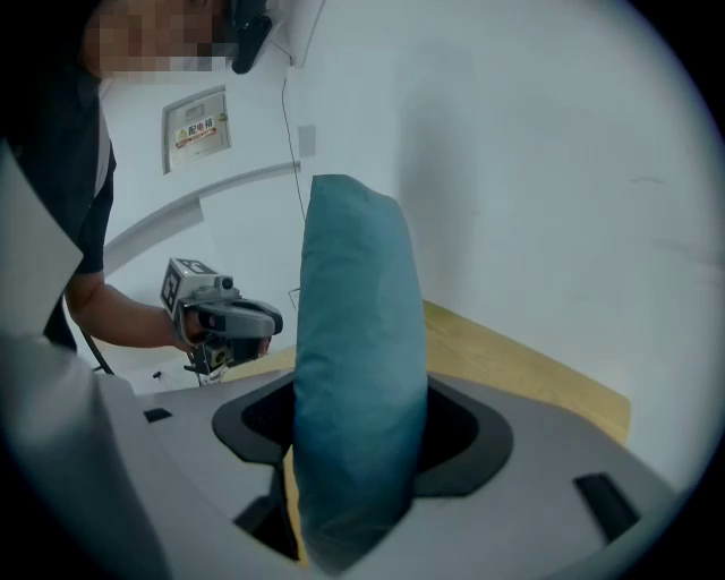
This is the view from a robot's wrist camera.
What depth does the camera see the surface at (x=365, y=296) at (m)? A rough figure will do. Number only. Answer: 0.08
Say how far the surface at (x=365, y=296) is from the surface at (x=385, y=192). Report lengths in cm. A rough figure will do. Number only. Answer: 51
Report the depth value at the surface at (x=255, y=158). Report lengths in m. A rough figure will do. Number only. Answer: 0.76
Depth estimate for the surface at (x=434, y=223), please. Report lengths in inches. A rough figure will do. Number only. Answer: 15
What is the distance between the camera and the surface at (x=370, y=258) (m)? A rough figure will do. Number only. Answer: 0.09
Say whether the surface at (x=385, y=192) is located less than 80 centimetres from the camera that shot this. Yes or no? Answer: yes
